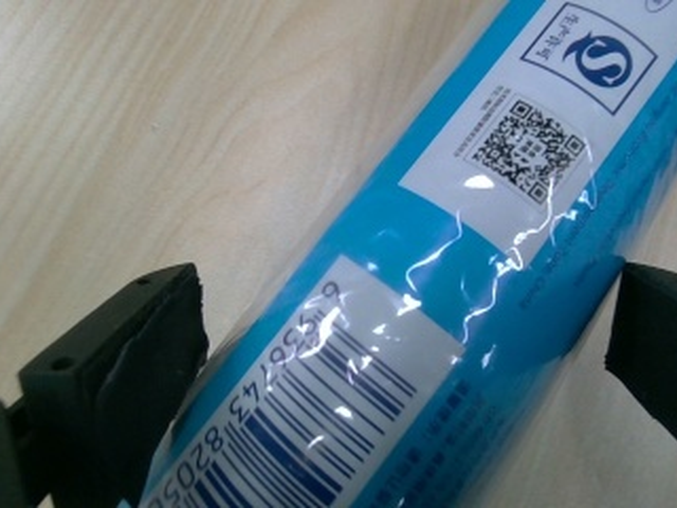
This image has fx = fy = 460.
I'd like the distance from the camera to the roll at pixel (443, 212). Use inches. Use a full sentence.

The distance between the camera and the roll at pixel (443, 212) comes out to 3.0 inches.

Work out whether the spot at pixel (656, 449) or the spot at pixel (502, 312) is the more distant one. Use a full sentence.

Between the spot at pixel (656, 449) and the spot at pixel (502, 312), the more distant from the lens is the spot at pixel (656, 449).

Length of the straight line joining the spot at pixel (656, 449) and the roll at pixel (443, 212)? Use inches. Use a full sentence.

The roll at pixel (443, 212) lies at a distance from the spot at pixel (656, 449) of about 4.0 inches.

From where the camera stands, is the spot at pixel (584, 130) or the spot at pixel (121, 41) closer? Use a full sentence.

For the spot at pixel (584, 130) versus the spot at pixel (121, 41), closer to the camera is the spot at pixel (584, 130).

